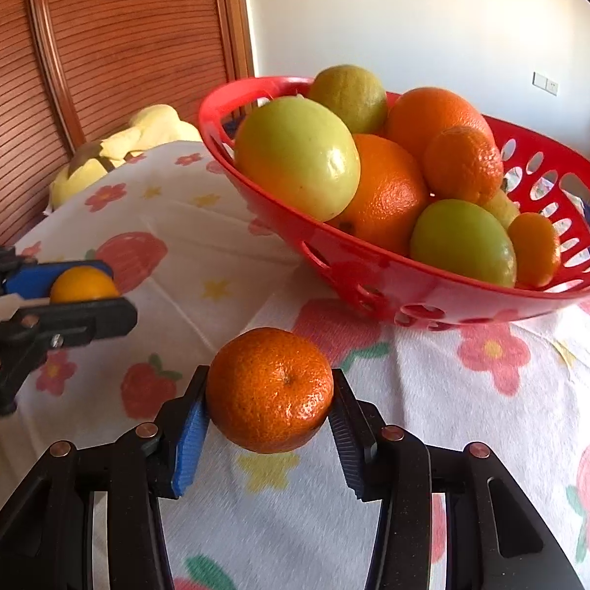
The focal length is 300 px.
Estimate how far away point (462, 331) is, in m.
0.152
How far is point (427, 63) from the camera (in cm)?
118.9
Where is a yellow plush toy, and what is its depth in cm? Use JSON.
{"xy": [158, 124], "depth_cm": 55.1}
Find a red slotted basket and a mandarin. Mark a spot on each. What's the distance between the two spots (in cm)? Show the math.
Red slotted basket: at (397, 290), depth ≈ 8.6 cm
Mandarin: at (269, 383), depth ≈ 9.2 cm
Gap across the image ≈ 4.8 cm
Depth gap = 9.2 − 8.6 = 0.6 cm
Total distance = √(gap across the image² + depth gap²) = √(4.8² + 0.6²) = 4.8 cm
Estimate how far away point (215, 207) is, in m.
0.251
